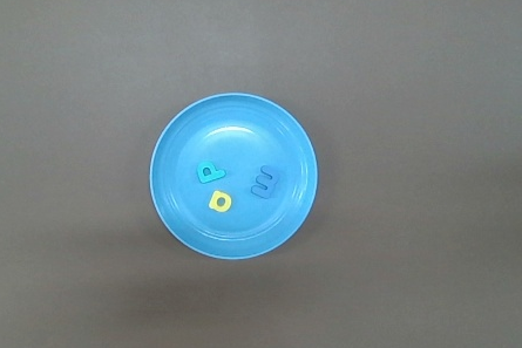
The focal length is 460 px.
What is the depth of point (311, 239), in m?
0.57
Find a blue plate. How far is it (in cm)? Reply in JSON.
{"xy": [232, 161], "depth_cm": 54.9}
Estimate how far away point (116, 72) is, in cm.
53.6
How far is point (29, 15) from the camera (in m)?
0.52
